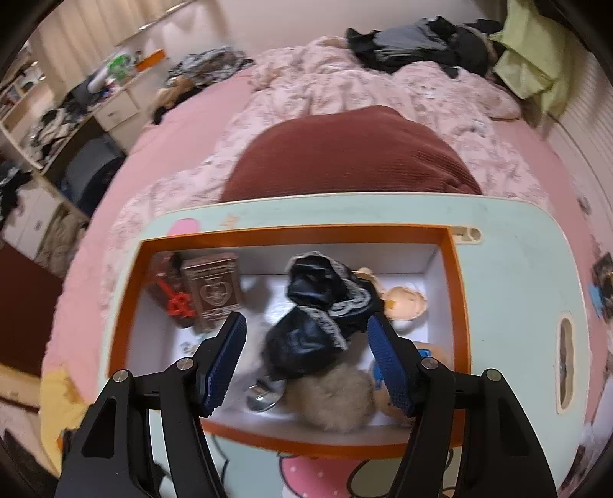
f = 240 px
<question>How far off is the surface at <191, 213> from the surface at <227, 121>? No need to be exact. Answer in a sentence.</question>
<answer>The distance of the surface at <227, 121> from the surface at <191, 213> is about 57 centimetres.</answer>
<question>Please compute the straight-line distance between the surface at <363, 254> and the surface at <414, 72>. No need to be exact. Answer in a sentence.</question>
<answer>Going straight from the surface at <363, 254> to the surface at <414, 72> covers 78 centimetres.</answer>
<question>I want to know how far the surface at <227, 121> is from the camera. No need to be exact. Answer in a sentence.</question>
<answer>The depth of the surface at <227, 121> is 66 centimetres.</answer>
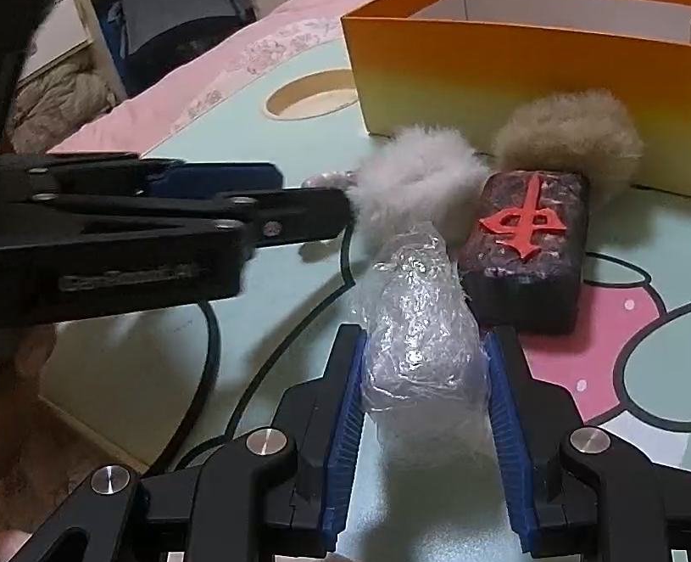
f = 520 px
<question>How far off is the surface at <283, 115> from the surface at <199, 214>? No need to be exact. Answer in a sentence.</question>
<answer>The distance of the surface at <199, 214> from the surface at <283, 115> is about 23 centimetres.</answer>
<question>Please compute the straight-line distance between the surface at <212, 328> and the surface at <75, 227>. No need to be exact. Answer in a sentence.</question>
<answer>Going straight from the surface at <212, 328> to the surface at <75, 227> covers 9 centimetres.</answer>
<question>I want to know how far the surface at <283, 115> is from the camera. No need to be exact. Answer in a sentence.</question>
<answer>The depth of the surface at <283, 115> is 35 centimetres.</answer>
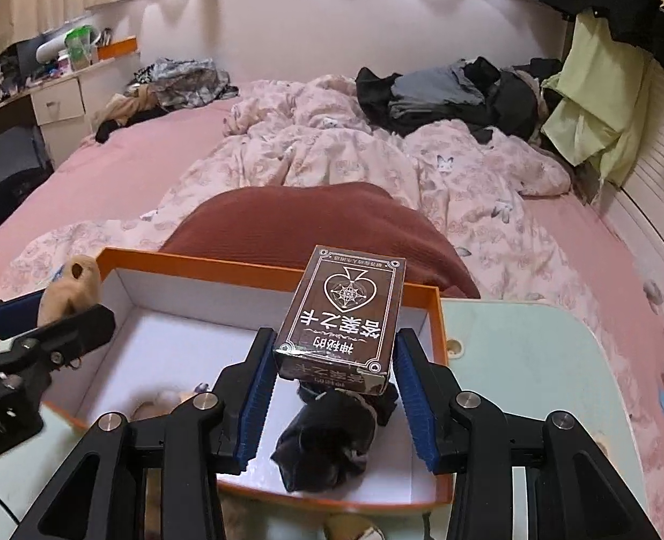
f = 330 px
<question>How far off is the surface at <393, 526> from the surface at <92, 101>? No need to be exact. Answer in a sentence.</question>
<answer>The distance of the surface at <92, 101> from the surface at <393, 526> is about 152 centimetres.</answer>
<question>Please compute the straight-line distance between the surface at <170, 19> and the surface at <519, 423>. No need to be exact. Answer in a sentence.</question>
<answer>Going straight from the surface at <170, 19> to the surface at <519, 423> covers 163 centimetres.</answer>
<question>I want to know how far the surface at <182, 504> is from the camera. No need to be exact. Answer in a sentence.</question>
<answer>The depth of the surface at <182, 504> is 4 centimetres.</answer>
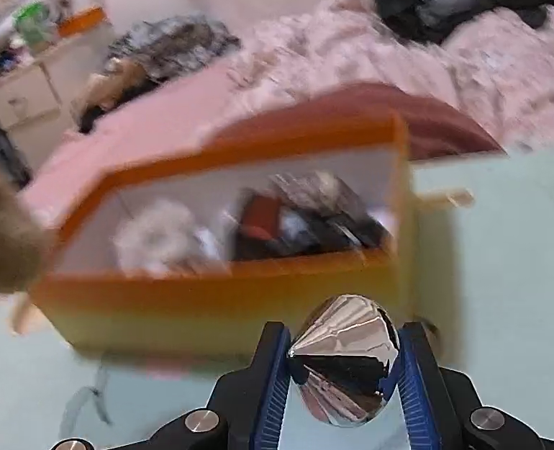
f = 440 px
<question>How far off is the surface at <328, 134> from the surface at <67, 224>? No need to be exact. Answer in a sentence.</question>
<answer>The distance of the surface at <67, 224> from the surface at <328, 134> is about 20 centimetres.</answer>
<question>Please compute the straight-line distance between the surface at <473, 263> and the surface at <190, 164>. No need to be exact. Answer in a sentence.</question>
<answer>Going straight from the surface at <473, 263> to the surface at <190, 164> covers 20 centimetres.</answer>
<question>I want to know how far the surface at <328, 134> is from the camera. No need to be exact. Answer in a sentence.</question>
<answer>The depth of the surface at <328, 134> is 27 centimetres.</answer>
